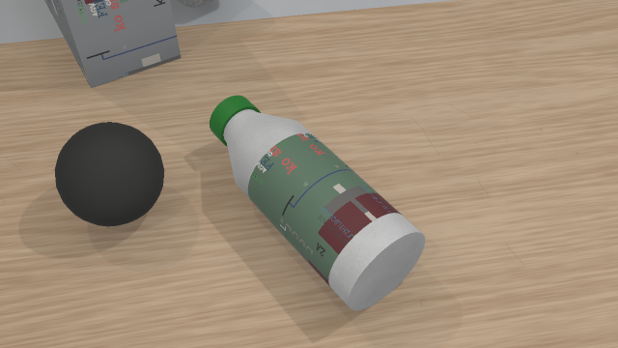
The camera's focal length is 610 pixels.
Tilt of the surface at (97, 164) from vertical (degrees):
57 degrees
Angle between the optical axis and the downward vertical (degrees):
41 degrees
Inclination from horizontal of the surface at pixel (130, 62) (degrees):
90 degrees
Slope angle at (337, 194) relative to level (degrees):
5 degrees
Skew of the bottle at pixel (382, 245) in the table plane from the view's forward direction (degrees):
38 degrees
